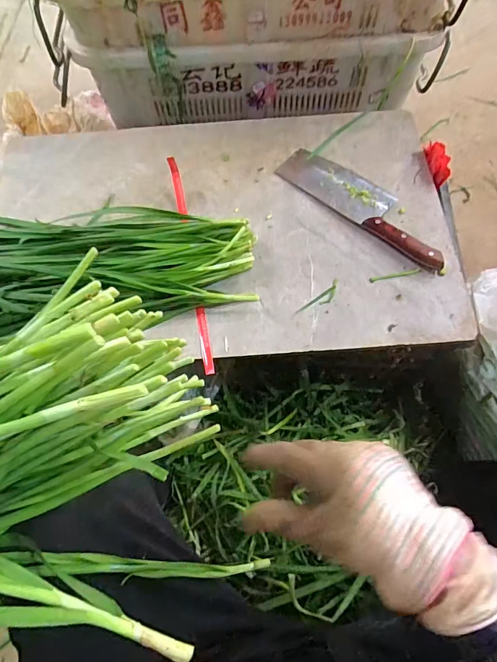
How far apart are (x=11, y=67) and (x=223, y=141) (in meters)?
0.993

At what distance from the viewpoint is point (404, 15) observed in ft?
2.278

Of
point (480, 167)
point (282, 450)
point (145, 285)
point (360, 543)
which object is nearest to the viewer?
point (360, 543)

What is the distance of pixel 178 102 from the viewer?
80.5 cm

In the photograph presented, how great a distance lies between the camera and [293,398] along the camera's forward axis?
2.182ft

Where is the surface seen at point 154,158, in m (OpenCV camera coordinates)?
(-0.151, -0.279, 0.668)

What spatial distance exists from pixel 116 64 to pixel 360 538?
810mm

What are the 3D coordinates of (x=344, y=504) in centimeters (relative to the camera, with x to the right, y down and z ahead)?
(5.9, 10.7, 25.6)

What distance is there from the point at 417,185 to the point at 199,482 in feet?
1.866

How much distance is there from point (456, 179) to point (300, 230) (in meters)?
0.714

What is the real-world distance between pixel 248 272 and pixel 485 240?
2.358 ft

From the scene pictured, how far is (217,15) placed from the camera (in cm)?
67.0

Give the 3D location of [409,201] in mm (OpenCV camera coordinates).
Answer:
(246, -199, 632)

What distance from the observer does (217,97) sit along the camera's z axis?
2.652ft

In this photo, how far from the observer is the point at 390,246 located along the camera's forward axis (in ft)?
1.923

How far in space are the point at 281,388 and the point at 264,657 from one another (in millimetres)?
365

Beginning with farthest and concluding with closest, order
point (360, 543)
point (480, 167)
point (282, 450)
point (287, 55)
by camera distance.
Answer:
point (480, 167) → point (287, 55) → point (282, 450) → point (360, 543)

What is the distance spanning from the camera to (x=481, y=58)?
1.293 m

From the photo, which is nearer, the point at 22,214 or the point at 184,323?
the point at 184,323

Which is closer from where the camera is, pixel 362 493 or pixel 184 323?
pixel 362 493

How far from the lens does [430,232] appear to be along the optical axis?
60.2 cm

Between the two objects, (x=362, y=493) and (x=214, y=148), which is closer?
(x=362, y=493)

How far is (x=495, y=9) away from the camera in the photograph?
1334 mm
